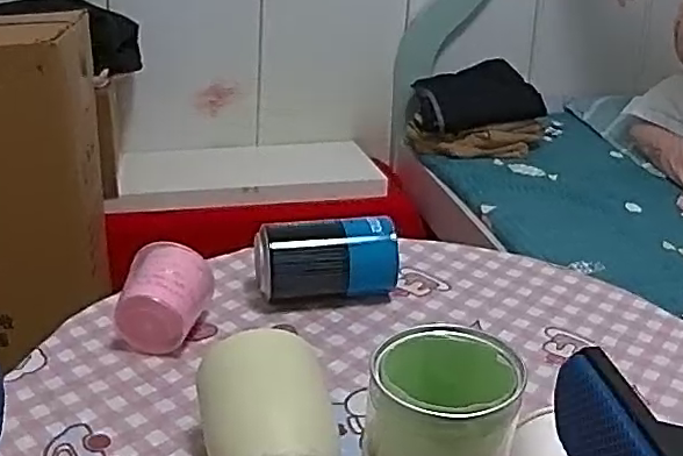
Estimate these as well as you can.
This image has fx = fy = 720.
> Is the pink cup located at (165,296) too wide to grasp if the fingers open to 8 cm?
no
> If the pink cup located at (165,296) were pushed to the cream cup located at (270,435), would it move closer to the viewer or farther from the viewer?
closer
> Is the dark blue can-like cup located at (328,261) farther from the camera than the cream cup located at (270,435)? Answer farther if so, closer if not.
farther
